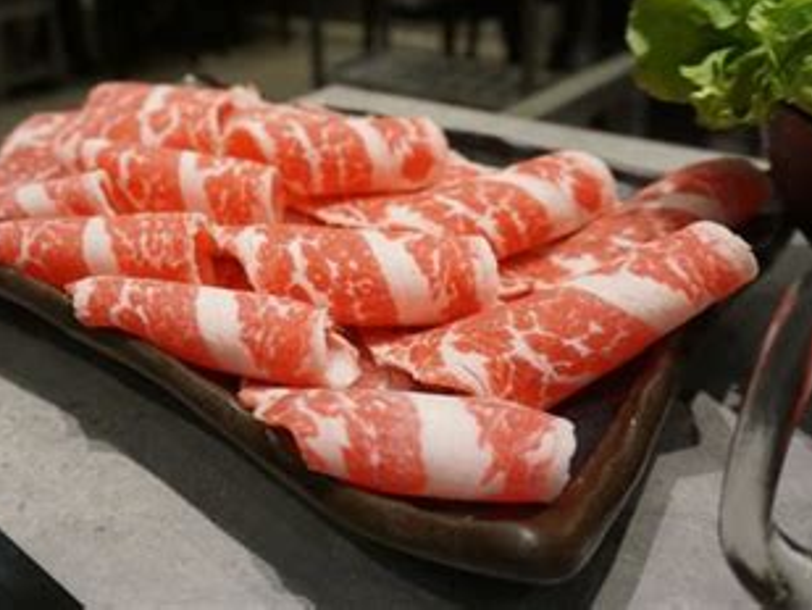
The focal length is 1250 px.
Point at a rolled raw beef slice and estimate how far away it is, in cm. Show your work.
Pixel: (579, 322)
Edge pixels: (416, 379), (752, 256)
Size in the image = sqrt((752 - 416)**2 + (379 - 256)**2) = 358 px
Physical size ~ 9.6 cm
Depth = focal length * physical size / size in the image = 1250 * 9.6 / 358 = 33.5 cm
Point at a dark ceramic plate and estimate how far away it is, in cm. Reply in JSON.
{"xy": [340, 503], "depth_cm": 31.1}
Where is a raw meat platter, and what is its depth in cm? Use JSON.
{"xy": [358, 295], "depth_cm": 34.3}
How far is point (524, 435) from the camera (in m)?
0.308
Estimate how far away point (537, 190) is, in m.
0.369
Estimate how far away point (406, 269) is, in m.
0.342
